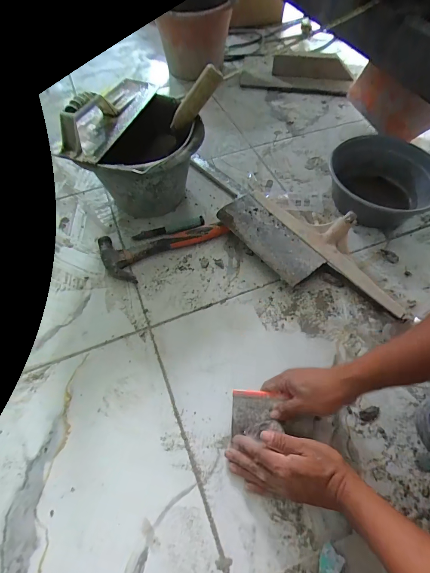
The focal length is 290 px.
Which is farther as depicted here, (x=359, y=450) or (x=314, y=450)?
(x=359, y=450)

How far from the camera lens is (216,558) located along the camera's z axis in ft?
1.222

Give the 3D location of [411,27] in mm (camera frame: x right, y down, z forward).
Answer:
(355, -469, 529)

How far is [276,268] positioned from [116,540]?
0.473 meters

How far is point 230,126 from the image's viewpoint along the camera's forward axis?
2.898 ft

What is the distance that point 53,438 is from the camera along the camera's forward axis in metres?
0.444

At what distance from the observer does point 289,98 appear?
1010 millimetres

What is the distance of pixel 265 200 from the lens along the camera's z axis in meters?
0.647

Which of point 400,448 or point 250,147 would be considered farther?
point 250,147

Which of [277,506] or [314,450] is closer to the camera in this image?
[314,450]

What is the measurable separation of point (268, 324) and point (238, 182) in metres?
0.382

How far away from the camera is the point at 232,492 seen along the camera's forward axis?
0.406 metres

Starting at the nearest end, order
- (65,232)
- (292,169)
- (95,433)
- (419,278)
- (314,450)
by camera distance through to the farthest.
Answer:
(314,450) → (95,433) → (419,278) → (65,232) → (292,169)

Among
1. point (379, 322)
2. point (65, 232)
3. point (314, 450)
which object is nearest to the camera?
point (314, 450)

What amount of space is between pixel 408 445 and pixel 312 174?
62.5 cm

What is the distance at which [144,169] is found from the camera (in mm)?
519

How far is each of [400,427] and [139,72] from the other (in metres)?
1.399

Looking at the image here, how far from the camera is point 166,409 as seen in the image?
18.19 inches

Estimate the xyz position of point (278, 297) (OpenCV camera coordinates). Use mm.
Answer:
(123, 20, 565)

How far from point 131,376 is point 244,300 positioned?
9.55 inches

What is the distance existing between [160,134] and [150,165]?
0.686ft

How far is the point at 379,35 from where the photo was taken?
64.2 cm

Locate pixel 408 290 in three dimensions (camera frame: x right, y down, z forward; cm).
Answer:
(37.7, 0.8, 57.1)
